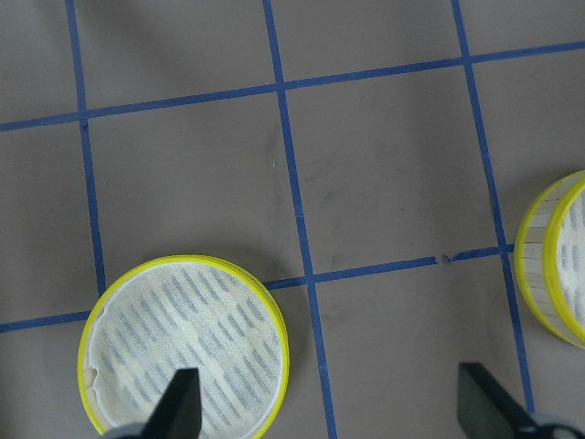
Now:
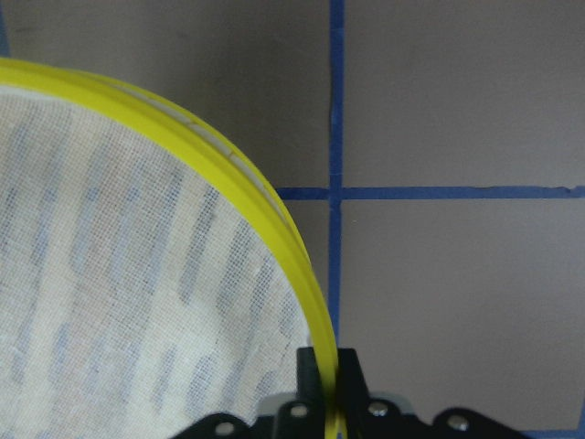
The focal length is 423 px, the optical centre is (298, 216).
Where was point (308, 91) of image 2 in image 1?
[474, 190]
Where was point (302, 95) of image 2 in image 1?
[470, 193]
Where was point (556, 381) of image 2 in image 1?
out of view
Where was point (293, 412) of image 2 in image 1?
on the gripper
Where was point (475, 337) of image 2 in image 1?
out of view
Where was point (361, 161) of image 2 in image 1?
[514, 227]
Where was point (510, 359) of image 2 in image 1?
out of view
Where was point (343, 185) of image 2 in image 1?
[506, 243]
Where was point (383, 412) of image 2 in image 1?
on the gripper
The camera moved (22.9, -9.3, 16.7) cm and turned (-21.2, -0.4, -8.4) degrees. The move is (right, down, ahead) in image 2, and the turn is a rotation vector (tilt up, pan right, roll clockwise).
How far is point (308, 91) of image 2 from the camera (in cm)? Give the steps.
In image 1: (474, 190)
Lens distortion: small
With the camera's turn undone = (474, 190) rotated by (21.2, 0.4, 8.4) degrees = (507, 52)
Shift in x = 507 - 308 = 199 px
Pixels from centre = 507 - 298 = 209 px
Depth = (focal length * move right - pixels from centre * move ahead) / shift = (423 * 22.9 - 209 * 16.7) / 199 = (9686.7 - 3490.3) / 199 = 6196.4 / 199 = 31.1 cm
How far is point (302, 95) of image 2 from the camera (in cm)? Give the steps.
In image 1: (470, 193)
Lens distortion: small
With the camera's turn undone = (470, 193) rotated by (21.2, 0.4, 8.4) degrees = (502, 55)
Shift in x = 502 - 302 = 200 px
Pixels from centre = 502 - 298 = 204 px
Depth = (focal length * move right - pixels from centre * move ahead) / shift = (423 * 22.9 - 204 * 16.7) / 200 = (9686.7 - 3406.8) / 200 = 6279.9 / 200 = 31.4 cm
